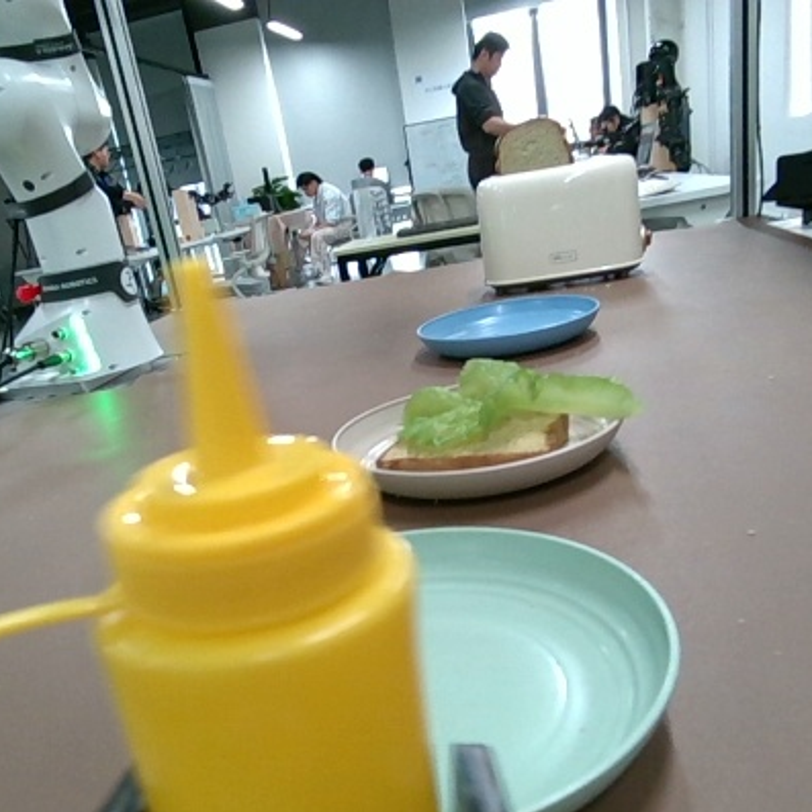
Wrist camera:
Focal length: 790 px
Q: If you covered the right half of this photo with your hand, would most of the yellow squeeze bottle at (258, 635) still be visible?
A: Yes.
Q: To spot the yellow squeeze bottle at (258, 635) near the end of an edge-to-edge sweep of the photo, should the sweep begin at the left or right edge?
A: Right.
